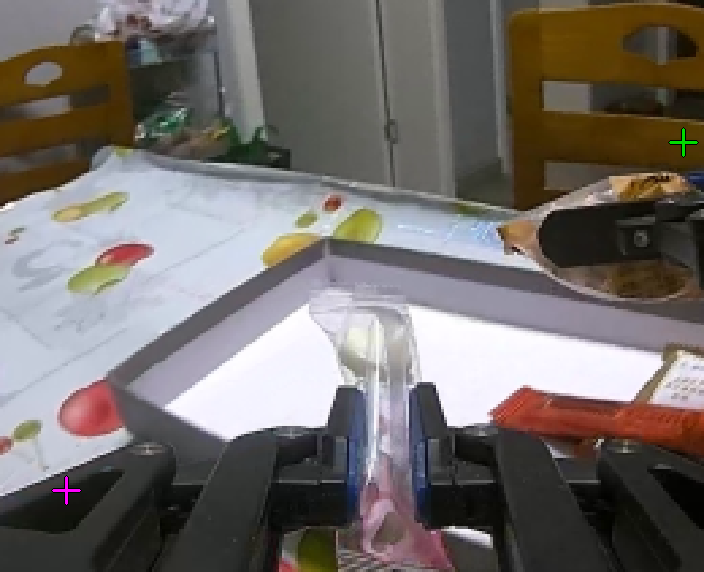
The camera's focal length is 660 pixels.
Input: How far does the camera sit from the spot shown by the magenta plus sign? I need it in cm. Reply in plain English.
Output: I'd say 8.3 centimetres.
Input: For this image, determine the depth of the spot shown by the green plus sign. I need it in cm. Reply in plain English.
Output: Somewhere near 80.0 centimetres.
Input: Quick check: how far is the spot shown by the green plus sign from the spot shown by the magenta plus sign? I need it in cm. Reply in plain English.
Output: Around 89.6 centimetres, point to point.
